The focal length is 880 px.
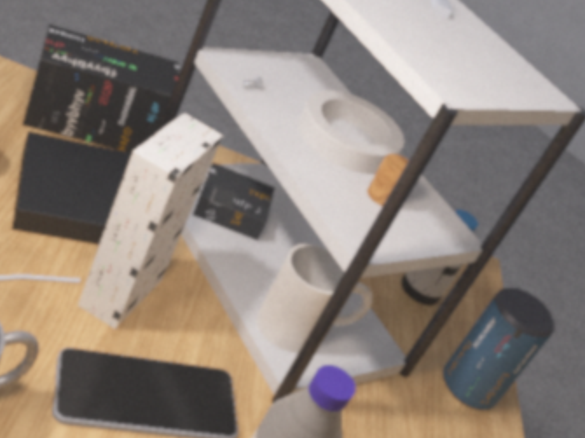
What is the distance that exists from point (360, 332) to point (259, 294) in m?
0.114

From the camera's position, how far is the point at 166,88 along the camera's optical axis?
98.9 cm

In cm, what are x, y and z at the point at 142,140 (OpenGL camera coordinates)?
(-17.5, 9.2, -101.7)

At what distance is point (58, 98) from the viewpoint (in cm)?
97.0

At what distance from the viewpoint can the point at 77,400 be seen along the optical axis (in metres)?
0.733

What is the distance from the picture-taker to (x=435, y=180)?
2.854 meters

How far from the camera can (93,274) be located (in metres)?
0.795

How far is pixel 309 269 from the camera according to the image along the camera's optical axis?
879 millimetres

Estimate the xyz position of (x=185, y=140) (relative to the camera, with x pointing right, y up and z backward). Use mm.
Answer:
(-92, 68, -754)

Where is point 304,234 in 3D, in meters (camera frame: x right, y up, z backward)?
(0.014, -0.018, -1.013)

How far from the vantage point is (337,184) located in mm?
810

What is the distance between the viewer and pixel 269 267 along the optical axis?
0.944 m

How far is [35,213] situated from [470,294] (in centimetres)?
52.8

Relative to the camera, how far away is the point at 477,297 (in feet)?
3.540

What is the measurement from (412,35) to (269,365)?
1.104 feet

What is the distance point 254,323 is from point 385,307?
0.616 feet
